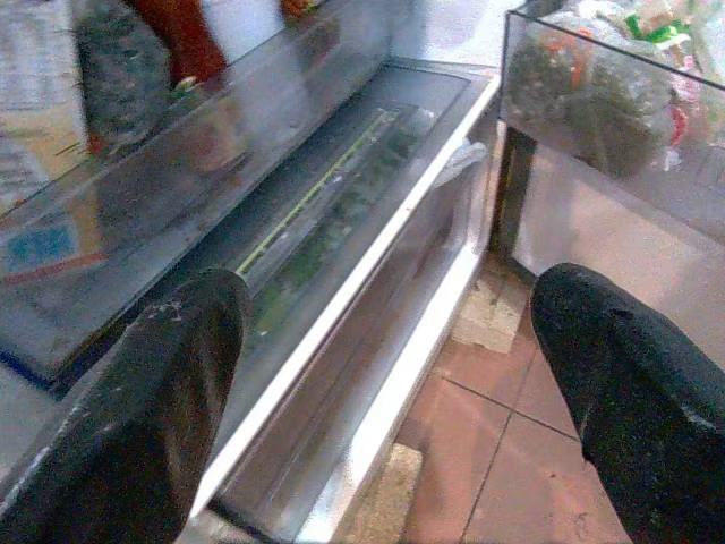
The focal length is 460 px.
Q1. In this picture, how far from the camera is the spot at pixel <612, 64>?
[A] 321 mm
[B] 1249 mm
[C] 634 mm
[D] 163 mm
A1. [A] 321 mm

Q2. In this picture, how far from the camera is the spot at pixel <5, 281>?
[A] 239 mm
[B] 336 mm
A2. [A] 239 mm

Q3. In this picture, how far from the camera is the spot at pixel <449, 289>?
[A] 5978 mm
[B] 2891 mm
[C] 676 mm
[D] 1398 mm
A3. [C] 676 mm

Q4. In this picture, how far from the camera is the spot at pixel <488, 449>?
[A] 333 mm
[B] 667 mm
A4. [B] 667 mm

